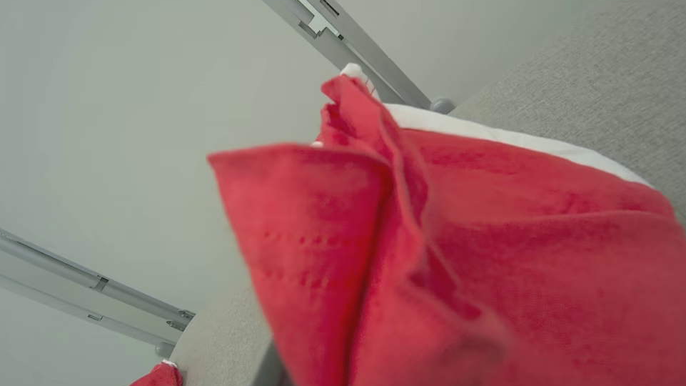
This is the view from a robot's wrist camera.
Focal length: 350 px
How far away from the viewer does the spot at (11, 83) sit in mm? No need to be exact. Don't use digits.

Six hundred fifty-three millimetres

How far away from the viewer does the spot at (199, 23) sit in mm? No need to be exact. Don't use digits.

Five hundred seventy millimetres

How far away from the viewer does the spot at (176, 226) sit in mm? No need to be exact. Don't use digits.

Nine hundred fifteen millimetres

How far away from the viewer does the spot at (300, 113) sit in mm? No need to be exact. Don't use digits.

Six hundred seventy-five millimetres

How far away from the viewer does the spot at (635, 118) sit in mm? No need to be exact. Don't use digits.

One hundred eighty-eight millimetres

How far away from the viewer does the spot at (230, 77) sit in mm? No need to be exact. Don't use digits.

Six hundred thirty-three millimetres

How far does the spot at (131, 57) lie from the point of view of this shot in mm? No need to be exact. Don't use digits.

Six hundred fourteen millimetres

